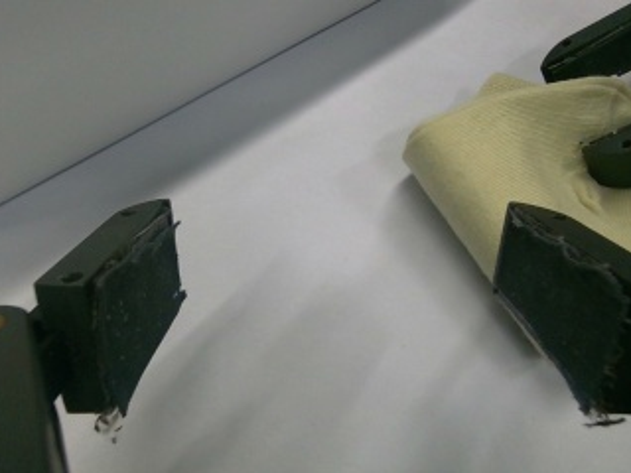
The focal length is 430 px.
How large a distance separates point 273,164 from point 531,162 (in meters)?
0.084

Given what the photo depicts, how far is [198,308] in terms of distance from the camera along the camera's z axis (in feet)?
0.418

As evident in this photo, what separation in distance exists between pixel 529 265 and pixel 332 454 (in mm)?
68

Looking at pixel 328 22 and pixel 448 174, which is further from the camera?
pixel 328 22

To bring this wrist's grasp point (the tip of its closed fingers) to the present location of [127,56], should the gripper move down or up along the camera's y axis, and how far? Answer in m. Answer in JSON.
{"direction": "up", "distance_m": 0.050}

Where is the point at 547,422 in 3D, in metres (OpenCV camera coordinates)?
(0.065, 0.052, 0.120)

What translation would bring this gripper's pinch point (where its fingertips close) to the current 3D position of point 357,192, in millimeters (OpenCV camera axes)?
(12, -11, 45)

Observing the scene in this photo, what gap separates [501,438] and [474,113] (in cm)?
9.1

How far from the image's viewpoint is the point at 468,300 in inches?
5.36

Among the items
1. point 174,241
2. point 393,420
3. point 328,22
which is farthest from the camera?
point 328,22

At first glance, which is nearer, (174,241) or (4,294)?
(174,241)

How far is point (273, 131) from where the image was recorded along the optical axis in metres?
0.164

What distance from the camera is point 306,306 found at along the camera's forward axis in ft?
0.428

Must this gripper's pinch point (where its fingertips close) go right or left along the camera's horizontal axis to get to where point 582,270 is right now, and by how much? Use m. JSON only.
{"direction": "right", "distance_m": 0.043}

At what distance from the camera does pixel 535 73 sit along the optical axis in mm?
193

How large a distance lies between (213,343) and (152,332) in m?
0.038

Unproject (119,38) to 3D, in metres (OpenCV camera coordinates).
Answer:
(-0.057, -0.057, 0.122)

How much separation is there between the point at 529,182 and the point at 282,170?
0.080m

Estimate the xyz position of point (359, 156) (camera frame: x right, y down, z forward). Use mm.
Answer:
(17, -30, 161)

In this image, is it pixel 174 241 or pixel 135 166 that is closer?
pixel 174 241

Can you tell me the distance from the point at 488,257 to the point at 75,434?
11.7 cm

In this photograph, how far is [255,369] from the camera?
120 millimetres

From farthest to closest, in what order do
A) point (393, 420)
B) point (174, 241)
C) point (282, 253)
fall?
point (282, 253) > point (393, 420) > point (174, 241)

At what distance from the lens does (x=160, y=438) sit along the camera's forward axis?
0.109m

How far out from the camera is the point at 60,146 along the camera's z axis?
0.135 metres

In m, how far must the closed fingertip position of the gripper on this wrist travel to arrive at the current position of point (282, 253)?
0.036

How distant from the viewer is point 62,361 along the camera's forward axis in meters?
0.068
